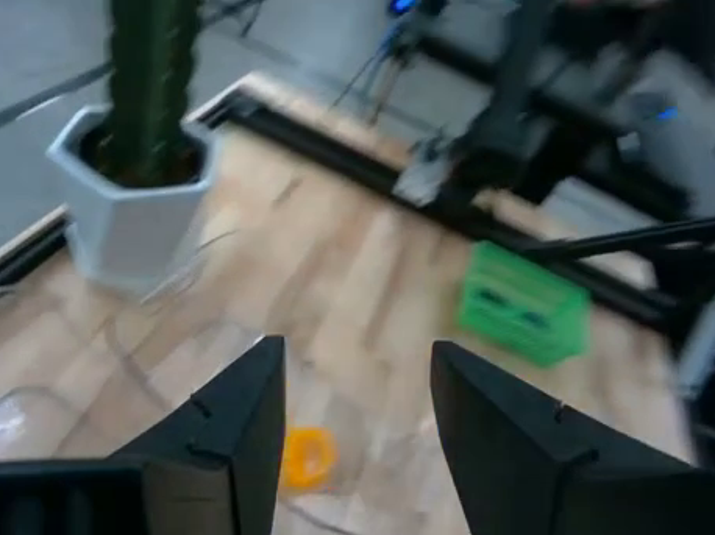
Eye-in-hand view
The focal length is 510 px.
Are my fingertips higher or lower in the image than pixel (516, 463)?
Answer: The fingertips are higher in the image.
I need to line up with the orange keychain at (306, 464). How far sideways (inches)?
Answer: About 0.9 in left, I think.
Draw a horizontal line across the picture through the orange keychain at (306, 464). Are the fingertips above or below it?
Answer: In the picture, the fingertips are above the orange keychain at (306, 464).
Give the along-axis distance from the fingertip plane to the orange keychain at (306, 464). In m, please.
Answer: That'd be 0.247 m.
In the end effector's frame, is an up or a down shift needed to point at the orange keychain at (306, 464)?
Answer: The gripper should go down.
